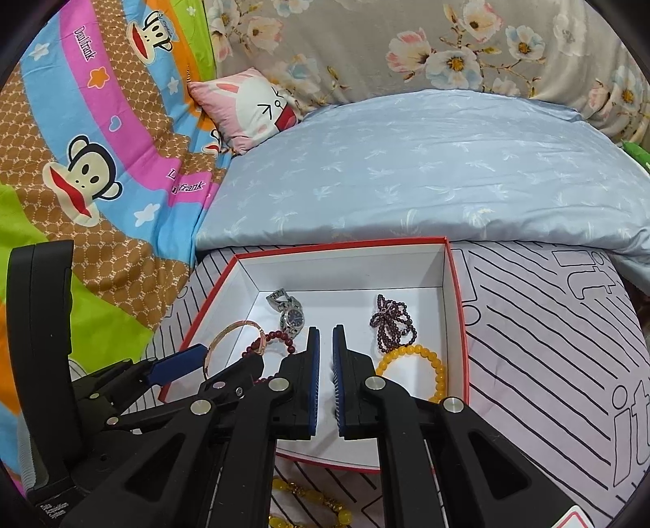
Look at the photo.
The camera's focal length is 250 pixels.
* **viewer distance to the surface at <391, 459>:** 46 mm
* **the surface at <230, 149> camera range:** 729 mm
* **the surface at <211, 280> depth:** 366 mm
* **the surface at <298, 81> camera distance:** 802 mm
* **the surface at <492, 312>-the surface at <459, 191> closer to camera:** The surface at <492, 312>
